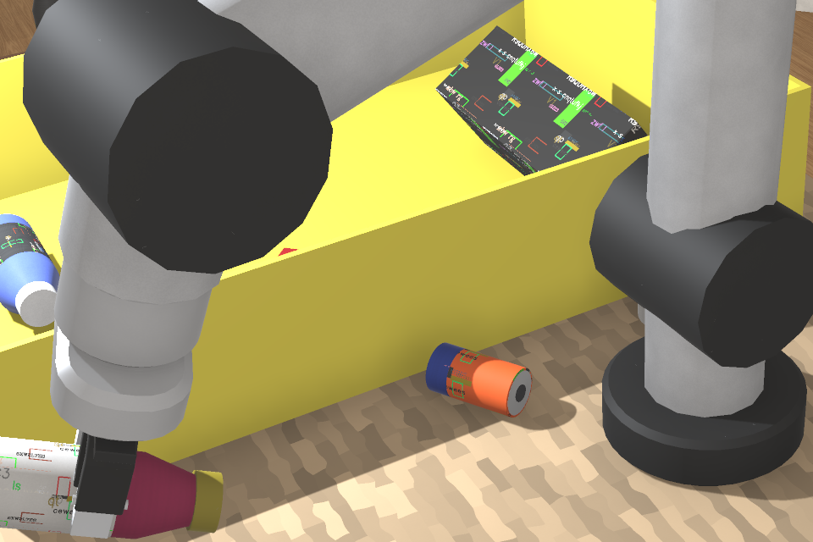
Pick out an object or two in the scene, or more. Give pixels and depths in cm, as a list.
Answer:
- battery (478, 379): 98.8 cm

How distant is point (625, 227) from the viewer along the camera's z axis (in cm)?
89.7

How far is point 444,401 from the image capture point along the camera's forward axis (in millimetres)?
1016

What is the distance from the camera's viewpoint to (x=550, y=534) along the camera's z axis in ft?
2.964

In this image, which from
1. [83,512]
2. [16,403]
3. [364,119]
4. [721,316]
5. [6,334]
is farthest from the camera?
[364,119]

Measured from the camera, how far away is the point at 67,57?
2.026ft

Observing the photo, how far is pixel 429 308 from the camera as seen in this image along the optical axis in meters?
1.023

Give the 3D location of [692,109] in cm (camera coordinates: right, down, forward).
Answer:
(15.1, -8.5, 82.5)

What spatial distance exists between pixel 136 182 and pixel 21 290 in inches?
21.46

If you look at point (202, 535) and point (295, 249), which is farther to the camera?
point (295, 249)

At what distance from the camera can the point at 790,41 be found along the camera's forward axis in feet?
2.695

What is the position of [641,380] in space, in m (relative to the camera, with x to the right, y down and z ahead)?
(0.145, 0.068, 0.961)

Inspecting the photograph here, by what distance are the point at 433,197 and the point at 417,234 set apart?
0.245 metres

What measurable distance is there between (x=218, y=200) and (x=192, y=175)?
0.65 inches

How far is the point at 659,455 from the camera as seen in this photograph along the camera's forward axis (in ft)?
3.026

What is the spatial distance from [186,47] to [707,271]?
14.54 inches

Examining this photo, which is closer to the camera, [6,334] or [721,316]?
[721,316]

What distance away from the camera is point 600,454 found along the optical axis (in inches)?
37.79
